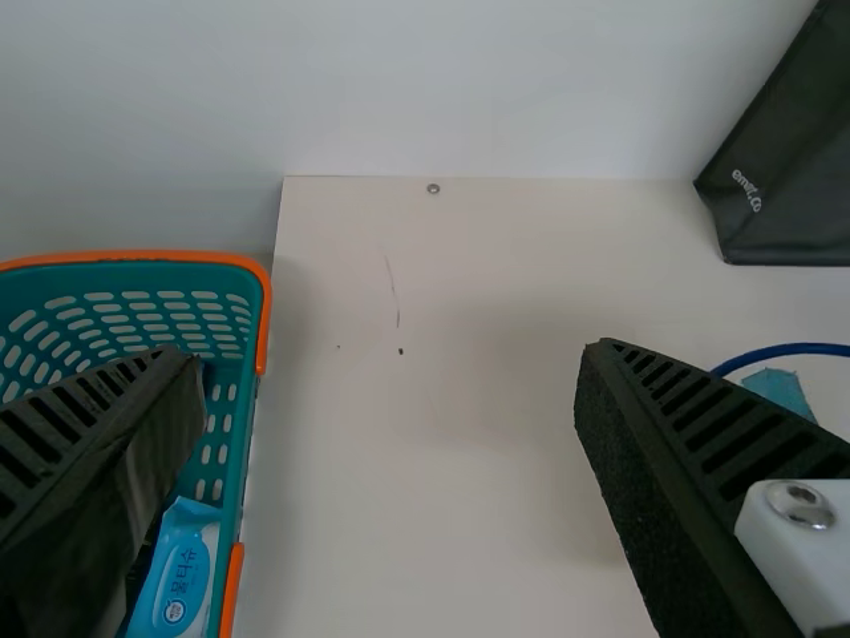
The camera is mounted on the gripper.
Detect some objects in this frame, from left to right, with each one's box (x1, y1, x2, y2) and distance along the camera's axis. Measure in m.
teal plastic basket: [0, 251, 271, 638]; 0.507 m
blue wet wipes pack: [126, 497, 222, 638]; 0.445 m
black bag: [695, 0, 850, 266]; 0.507 m

